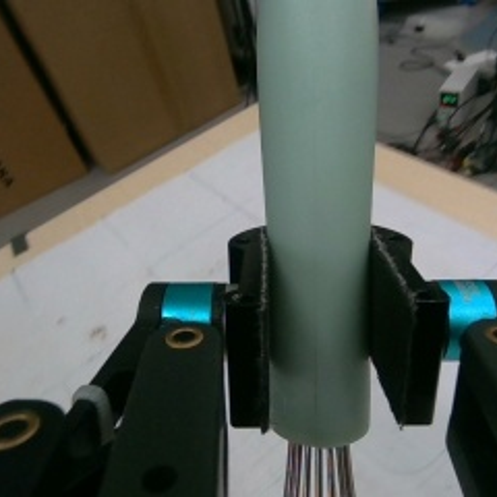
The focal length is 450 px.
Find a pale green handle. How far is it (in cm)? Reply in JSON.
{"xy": [315, 34], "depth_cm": 8.2}
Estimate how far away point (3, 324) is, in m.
0.481
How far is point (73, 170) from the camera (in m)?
2.001
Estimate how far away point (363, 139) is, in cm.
8.9
